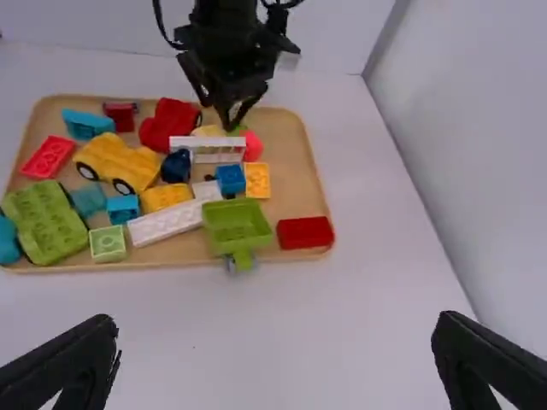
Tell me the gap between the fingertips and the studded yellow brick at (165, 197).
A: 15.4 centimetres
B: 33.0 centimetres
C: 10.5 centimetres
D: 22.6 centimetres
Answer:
B: 33.0 centimetres
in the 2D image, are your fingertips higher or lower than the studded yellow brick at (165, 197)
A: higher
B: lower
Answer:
B: lower
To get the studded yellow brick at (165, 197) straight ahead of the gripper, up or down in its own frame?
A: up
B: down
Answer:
B: down
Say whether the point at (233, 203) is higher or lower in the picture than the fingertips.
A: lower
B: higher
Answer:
B: higher
